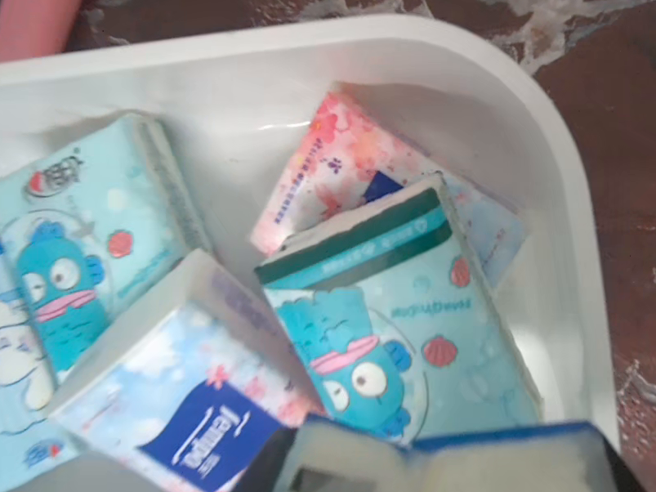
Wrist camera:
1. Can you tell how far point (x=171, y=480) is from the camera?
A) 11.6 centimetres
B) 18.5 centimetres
B) 18.5 centimetres
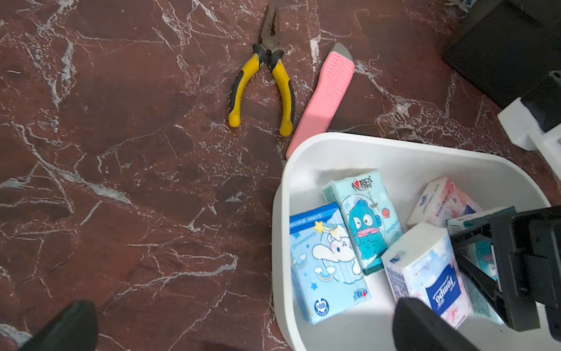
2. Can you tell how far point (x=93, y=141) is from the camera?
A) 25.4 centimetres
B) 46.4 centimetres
A) 25.4 centimetres
